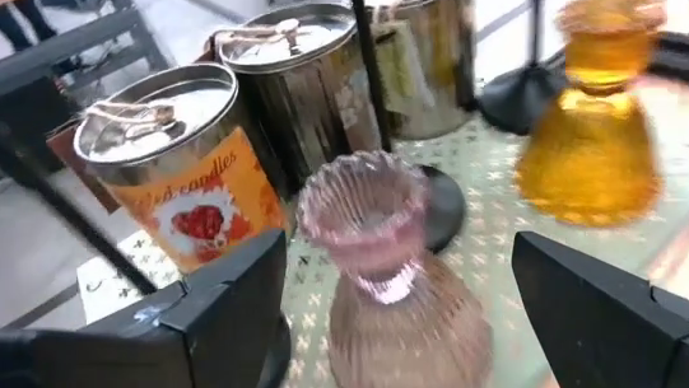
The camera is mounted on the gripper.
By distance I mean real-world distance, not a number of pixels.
What is the Euclidean distance between the spot at pixel (583, 258) and the spot at pixel (78, 90)?
It comes to 3356 millimeters.
How far apart are the spot at pixel (549, 98) and the spot at pixel (271, 120) in real space, point to point?
Looks like 169 millimeters.
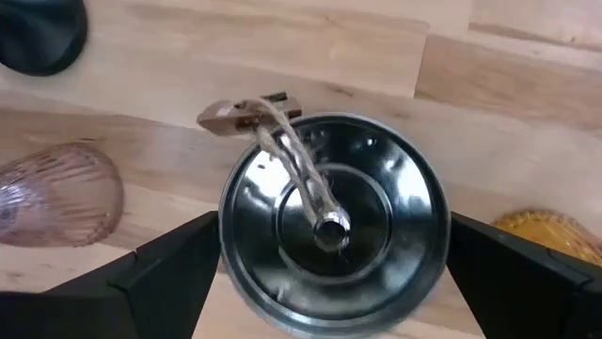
What is the Euclidean distance between the spot at pixel (199, 261) and the spot at pixel (443, 297)?
It comes to 165 millimeters.
How far apart are the spot at pixel (579, 196) and the spot at pixel (421, 98) in real space, point to point?
Looks like 112 millimeters.
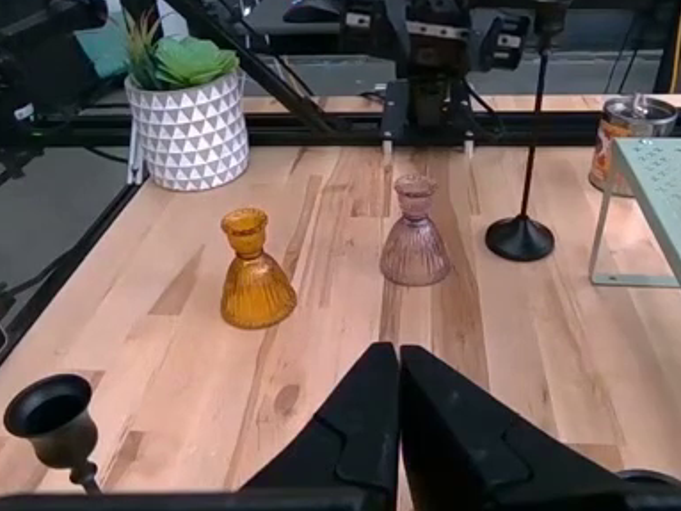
What is the Euclidean distance between the spot at pixel (424, 107) and the spot at pixel (436, 15)?
It comes to 223 millimeters.
How far apart are the spot at pixel (155, 136) and the spot at pixel (628, 203) in real space, point to point?
Looks like 557 millimeters.
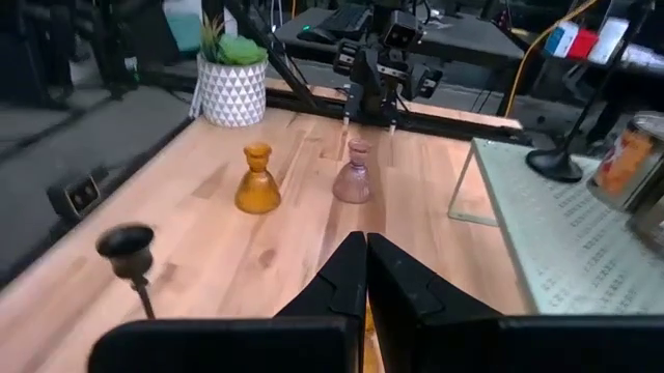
What is the Euclidean distance between the spot at pixel (299, 234) and the spot at pixel (246, 51)?
It comes to 399 millimeters.
How far apart are the spot at pixel (153, 289) and the spot at pixel (61, 278) in real space, point to point?
Looks like 102 millimeters.
